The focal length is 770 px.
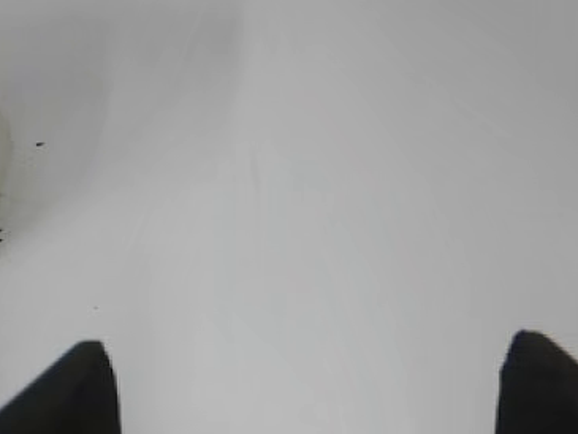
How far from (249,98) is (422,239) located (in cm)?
14.1

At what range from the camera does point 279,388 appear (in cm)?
34.8

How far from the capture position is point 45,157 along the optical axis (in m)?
0.444

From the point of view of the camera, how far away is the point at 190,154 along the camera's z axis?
0.439 metres

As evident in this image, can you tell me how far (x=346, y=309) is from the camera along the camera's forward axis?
0.371m

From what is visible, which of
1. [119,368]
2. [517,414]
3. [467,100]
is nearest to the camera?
[517,414]

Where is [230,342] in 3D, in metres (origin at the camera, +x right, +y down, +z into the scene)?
(-0.027, 0.059, 0.365)

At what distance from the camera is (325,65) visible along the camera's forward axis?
47.8 centimetres

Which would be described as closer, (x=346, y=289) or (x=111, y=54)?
(x=346, y=289)

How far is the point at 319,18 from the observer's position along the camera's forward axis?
506mm

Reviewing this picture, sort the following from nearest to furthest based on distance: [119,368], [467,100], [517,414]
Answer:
[517,414]
[119,368]
[467,100]

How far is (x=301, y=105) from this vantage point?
459mm

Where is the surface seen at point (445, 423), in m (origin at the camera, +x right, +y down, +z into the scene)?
(0.068, 0.090, 0.332)

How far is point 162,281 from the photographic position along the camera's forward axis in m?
0.389

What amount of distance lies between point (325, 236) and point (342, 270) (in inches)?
0.90

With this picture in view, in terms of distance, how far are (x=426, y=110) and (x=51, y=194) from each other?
8.48 inches

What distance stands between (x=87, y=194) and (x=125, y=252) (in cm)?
4.7

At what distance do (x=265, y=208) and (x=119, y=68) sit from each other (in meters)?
0.145

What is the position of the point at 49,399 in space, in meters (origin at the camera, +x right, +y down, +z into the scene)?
(-0.030, 0.023, 0.099)

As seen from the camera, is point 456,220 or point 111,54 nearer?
point 456,220

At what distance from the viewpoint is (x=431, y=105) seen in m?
0.452

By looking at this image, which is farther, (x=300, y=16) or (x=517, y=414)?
(x=300, y=16)

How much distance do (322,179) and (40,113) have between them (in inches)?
6.86
